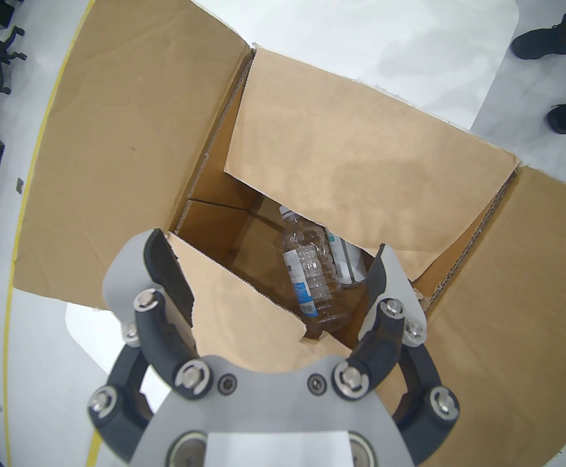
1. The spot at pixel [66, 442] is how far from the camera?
62.6 cm
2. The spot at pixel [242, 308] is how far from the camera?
19.9 cm
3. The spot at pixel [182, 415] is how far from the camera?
5.2 cm
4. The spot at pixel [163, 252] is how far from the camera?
9.8 cm
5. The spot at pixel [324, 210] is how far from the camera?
20.4 cm
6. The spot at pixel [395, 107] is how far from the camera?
15.6 cm
